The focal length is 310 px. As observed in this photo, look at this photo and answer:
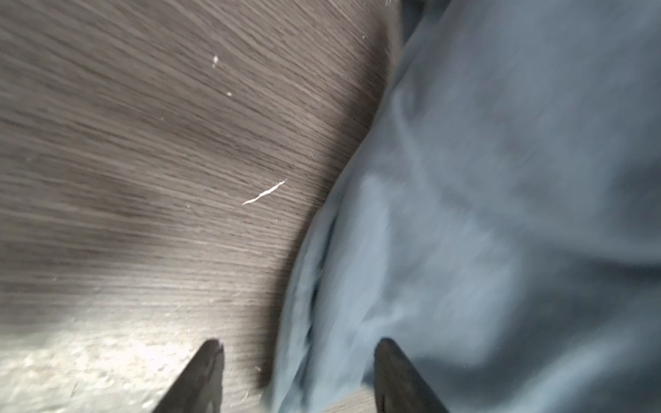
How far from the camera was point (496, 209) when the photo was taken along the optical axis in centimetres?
13.4

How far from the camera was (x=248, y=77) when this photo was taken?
0.122 metres

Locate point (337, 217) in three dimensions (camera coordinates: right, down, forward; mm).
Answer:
(3, 4, 152)

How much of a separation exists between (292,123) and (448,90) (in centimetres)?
6.6

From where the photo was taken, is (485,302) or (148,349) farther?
(485,302)

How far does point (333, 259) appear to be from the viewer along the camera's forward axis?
15.1cm

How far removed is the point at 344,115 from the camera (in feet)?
0.539

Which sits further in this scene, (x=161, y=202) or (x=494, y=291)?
(x=494, y=291)

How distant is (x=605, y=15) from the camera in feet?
0.336

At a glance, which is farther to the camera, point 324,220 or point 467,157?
point 324,220

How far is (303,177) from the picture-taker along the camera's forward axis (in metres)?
0.154

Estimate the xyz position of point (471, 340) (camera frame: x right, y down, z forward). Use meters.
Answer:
(0.065, 0.059, 0.161)

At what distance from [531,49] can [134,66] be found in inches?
5.17

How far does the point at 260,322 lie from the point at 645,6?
177 mm

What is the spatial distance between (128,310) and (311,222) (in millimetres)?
87

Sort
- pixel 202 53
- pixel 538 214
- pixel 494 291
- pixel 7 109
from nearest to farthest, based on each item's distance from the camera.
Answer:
pixel 7 109, pixel 202 53, pixel 538 214, pixel 494 291

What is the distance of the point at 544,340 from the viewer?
14.5cm

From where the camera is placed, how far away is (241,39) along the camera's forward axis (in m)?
0.116

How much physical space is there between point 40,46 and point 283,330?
0.461 ft

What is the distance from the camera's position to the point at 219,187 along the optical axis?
0.123 metres

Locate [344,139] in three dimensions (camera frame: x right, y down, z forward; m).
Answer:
(0.007, -0.034, 0.168)

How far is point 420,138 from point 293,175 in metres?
0.059

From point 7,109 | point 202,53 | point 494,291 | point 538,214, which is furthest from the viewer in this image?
point 494,291
